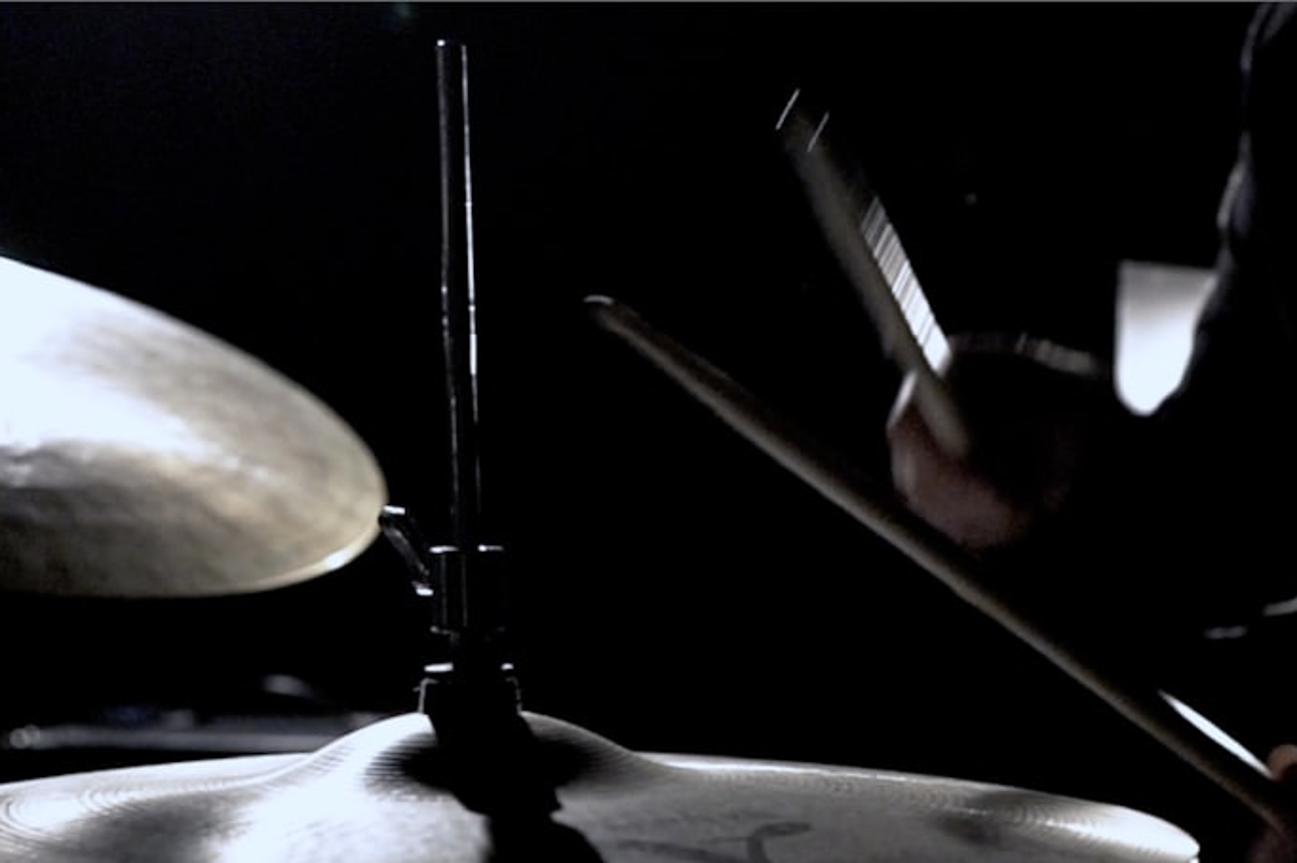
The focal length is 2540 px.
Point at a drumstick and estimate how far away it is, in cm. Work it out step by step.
Position in the image: (951, 565)
Edge pixels: (592, 297), (1288, 816)
Size in the image = √((1288 - 592)² + (816 - 297)²) = 868 px
Real size ≈ 27.0 cm
Depth = focal length × real size / size in the image = 2540 × 27.0 / 868 = 79.0 cm
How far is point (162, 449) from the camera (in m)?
0.98
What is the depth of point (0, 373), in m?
0.94
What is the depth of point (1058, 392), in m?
1.09
